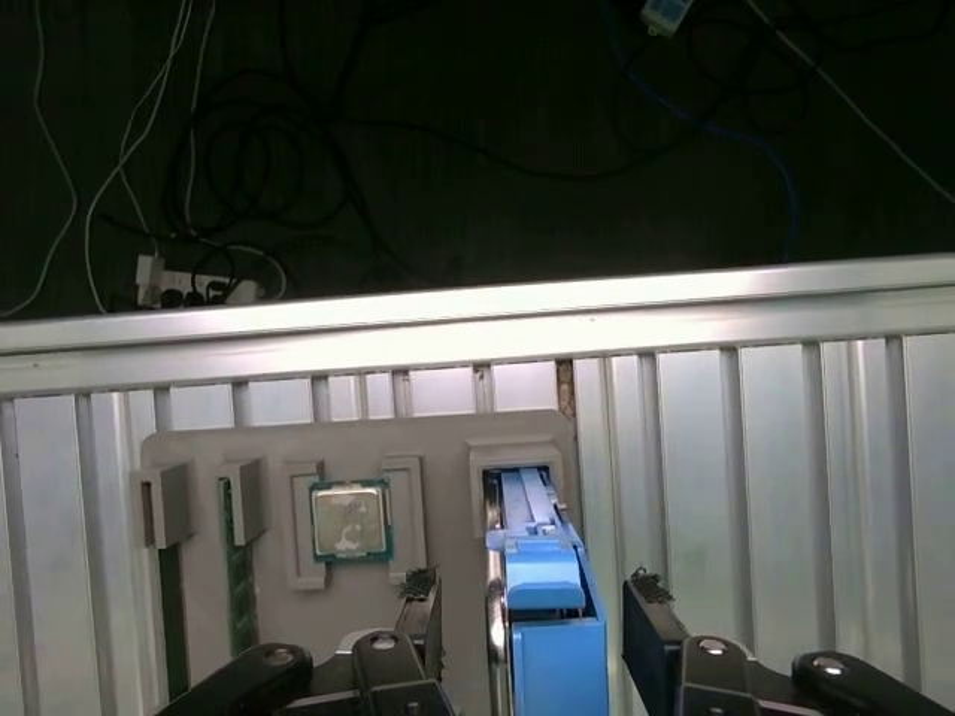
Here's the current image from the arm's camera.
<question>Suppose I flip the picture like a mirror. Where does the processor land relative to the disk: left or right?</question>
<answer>Right.</answer>
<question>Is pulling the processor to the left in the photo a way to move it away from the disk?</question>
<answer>Yes.</answer>
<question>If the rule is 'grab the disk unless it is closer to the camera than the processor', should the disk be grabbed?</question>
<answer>No.</answer>
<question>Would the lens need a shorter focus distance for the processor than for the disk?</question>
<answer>No.</answer>
